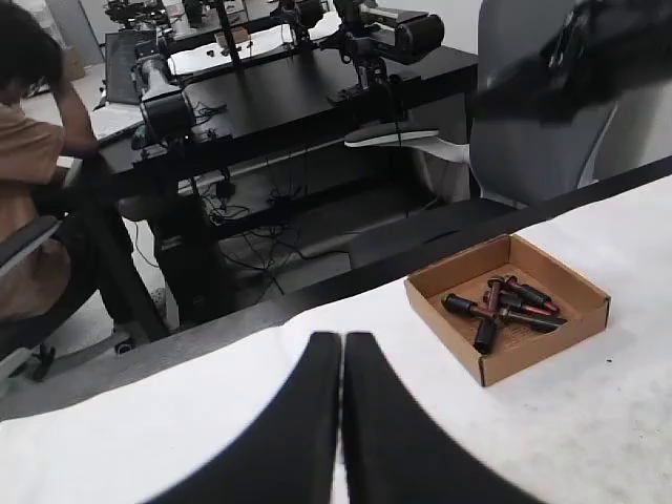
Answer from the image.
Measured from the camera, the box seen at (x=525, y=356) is 500 millimeters away.
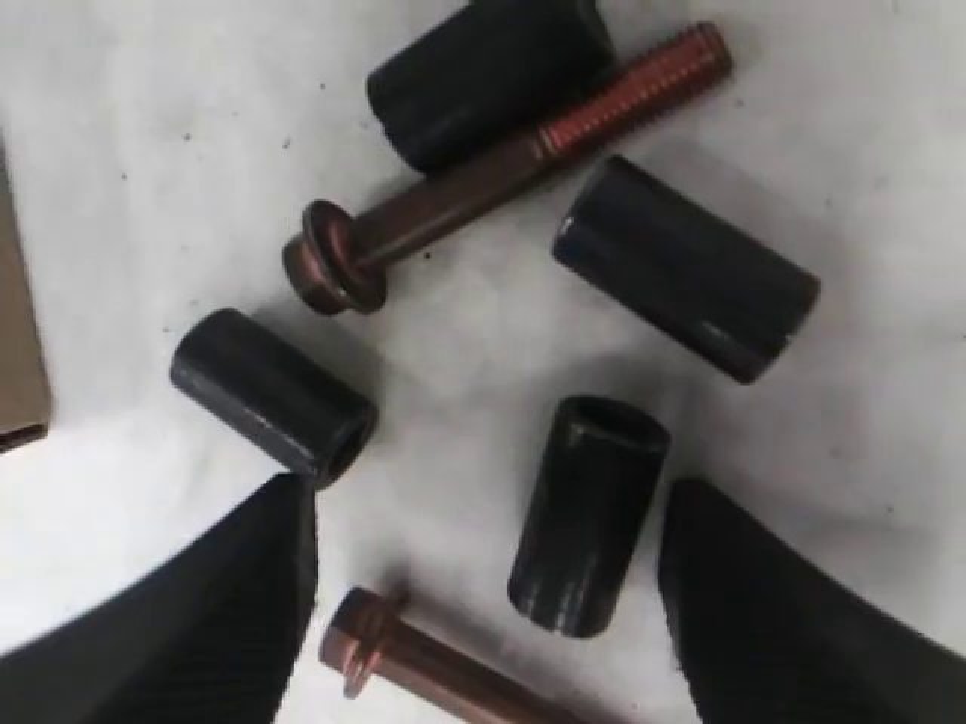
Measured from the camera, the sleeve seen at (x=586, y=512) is 113 millimeters away.
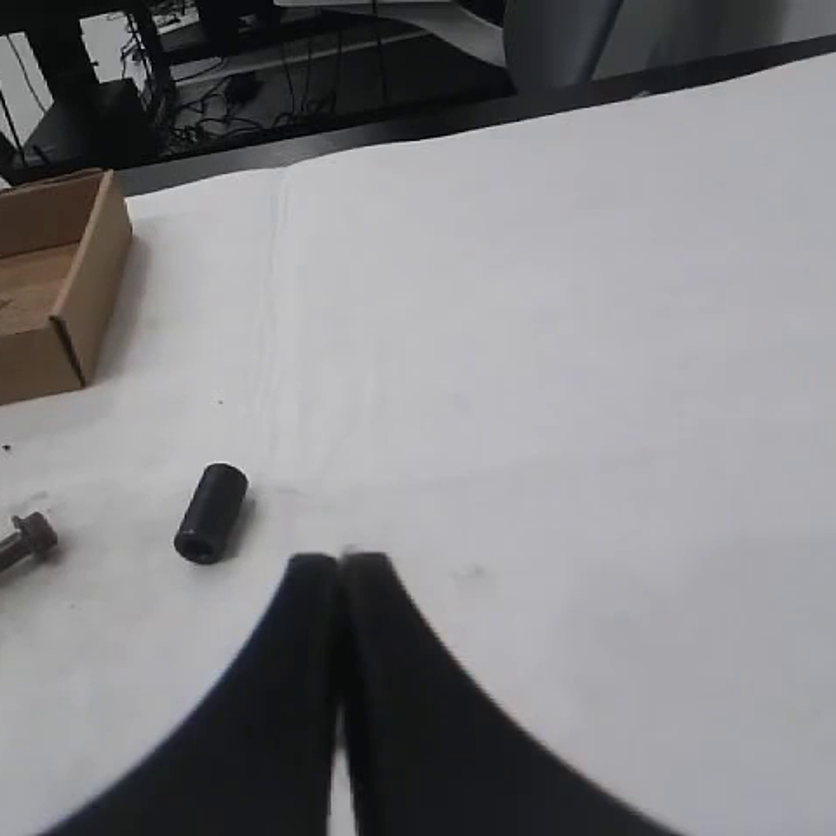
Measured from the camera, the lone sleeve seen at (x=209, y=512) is 308 millimeters away.
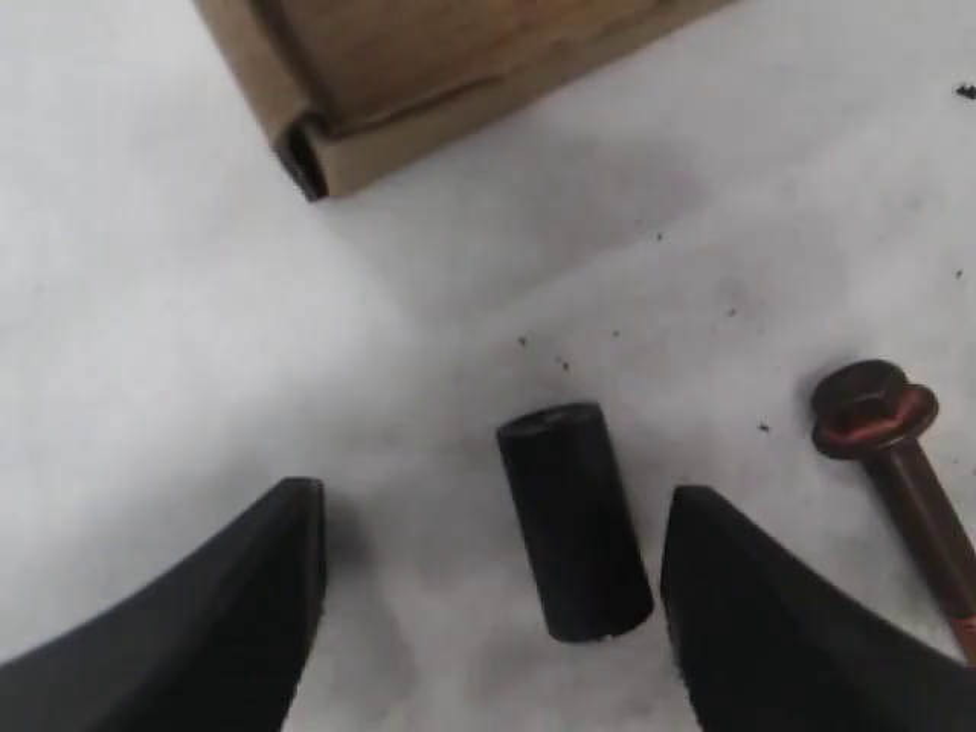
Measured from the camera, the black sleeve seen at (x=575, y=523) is 119 millimeters away.
